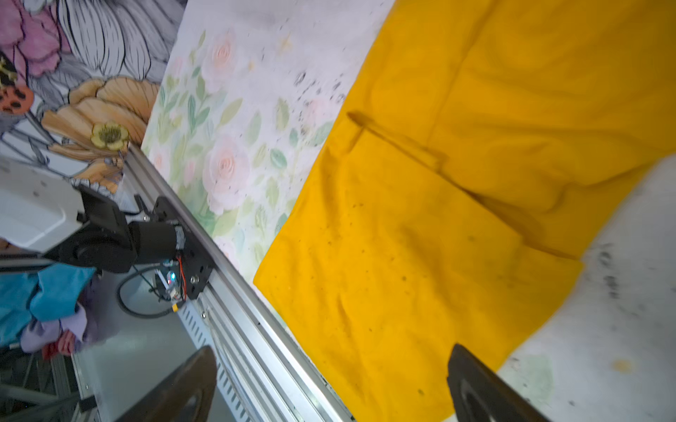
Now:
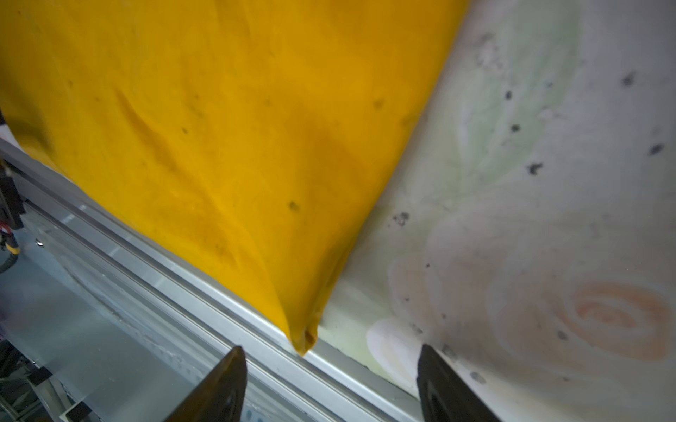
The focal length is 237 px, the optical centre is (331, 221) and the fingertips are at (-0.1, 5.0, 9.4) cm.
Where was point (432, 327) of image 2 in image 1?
out of view
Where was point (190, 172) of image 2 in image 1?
[356, 340]
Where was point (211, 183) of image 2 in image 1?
[365, 349]
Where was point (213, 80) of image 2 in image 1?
[399, 319]
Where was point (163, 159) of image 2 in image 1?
[347, 331]
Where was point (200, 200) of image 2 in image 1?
[353, 354]
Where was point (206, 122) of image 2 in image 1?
[382, 331]
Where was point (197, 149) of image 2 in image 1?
[375, 339]
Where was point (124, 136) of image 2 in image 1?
[331, 312]
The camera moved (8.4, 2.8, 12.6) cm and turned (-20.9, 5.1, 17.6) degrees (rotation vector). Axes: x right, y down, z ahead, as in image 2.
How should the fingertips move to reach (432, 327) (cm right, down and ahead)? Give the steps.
In image 1: out of view, so can't triangulate
Depth by eye ≈ 10.0 cm
Right of the camera ≈ 4.3 cm
Down from the camera ≈ 4.2 cm
From the fingertips = (right, down, depth) − fingertips = (4.3, 4.2, 10.0) − (-0.1, 5.0, 9.4) = (4.4, -0.8, 0.6) cm
Is that point where the fingertips would close? maybe
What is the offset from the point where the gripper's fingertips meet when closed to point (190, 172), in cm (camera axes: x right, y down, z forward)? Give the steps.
In image 1: (356, 340)
Lens distortion: small
With the camera's turn undone = (356, 340) rotated by (20.9, -5.1, -17.6) degrees = (352, 237)
Shift in x = 352 − 190 = 162 px
Pixels from centre = 352 − 331 = 21 px
Depth = (focal length × move right − pixels from centre × move ahead) / shift = (237 × 8.4 − 21 × 12.6) / 162 = (1990.8 − 264.6) / 162 = 1726.2 / 162 = 10.7 cm
Right of the camera = (x − centre x) × depth / focal length = (190 − 331) × 10.7 / 237 = -6.4 cm
Down from the camera = (y − centre y) × depth / focal length = (172 − 221) × 10.7 / 237 = -2.2 cm
From the fingertips = (right, down, depth) − fingertips = (-6.4, -2.2, 10.7) − (-0.1, 5.0, 9.4) = (-6.3, -7.2, 1.3) cm
Is that point where the fingertips would close? no
